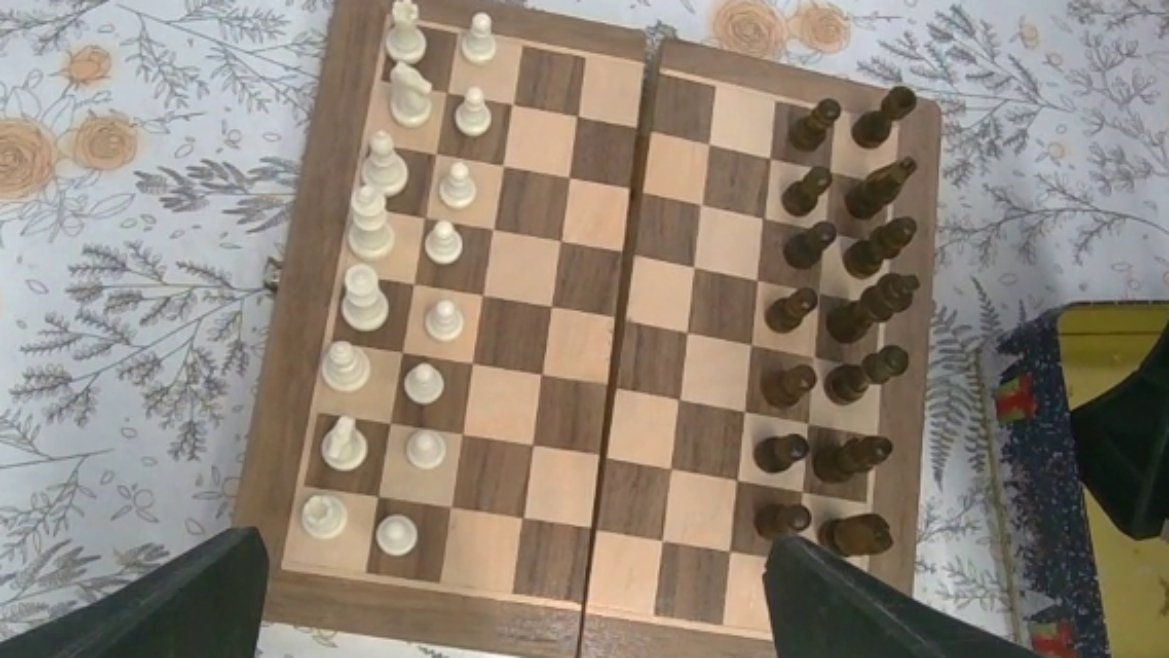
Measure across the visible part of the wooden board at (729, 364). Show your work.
Real span ≈ 14.2 cm
Opposite edges: (620, 352), (924, 388)
Span in pixels = √((924 - 620)² + (388 - 352)²) = 306 px
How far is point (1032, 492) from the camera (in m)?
0.397
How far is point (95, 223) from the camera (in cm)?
38.8
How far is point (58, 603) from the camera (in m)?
0.358
